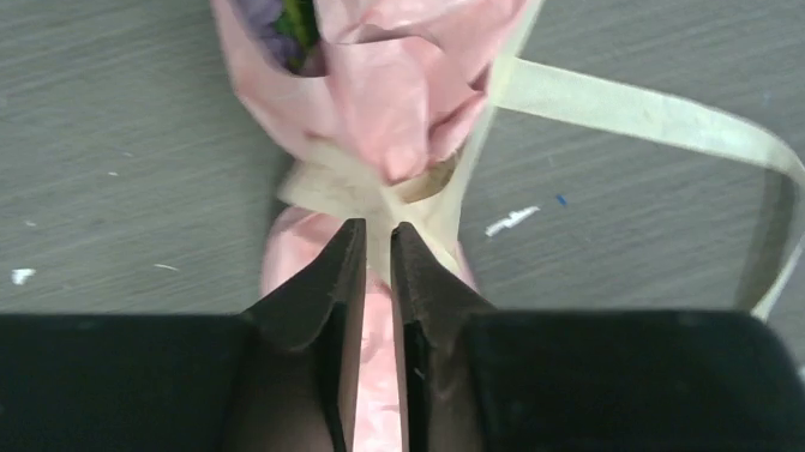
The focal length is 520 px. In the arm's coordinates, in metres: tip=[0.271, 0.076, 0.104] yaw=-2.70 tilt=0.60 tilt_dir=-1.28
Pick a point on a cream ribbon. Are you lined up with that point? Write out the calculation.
Cream ribbon: pixel (334, 187)
Spot straight below the gripper: (363, 178)
Offset right in the picture ≈ -0.012 m
Offset up in the picture ≈ -0.007 m
Picture right, in the arm's axes = (cos(yaw), sin(yaw)) = (cos(-2.70), sin(-2.70)) = (-0.904, -0.427)
Picture up, in the arm's axes = (-sin(yaw), cos(yaw)) = (0.427, -0.904)
Move = offset right · picture right + offset up · picture up = -0.012 · (-0.904, -0.427) + (-0.007) · (0.427, -0.904) = (0.008, 0.011) m
Goal = tip + move = (0.271, 0.076) + (0.008, 0.011) = (0.279, 0.087) m
Length of the move = √(0.008² + 0.011²) = 0.014 m
Lined up (within 0.02 m)? 0.014 < 0.02, so yes
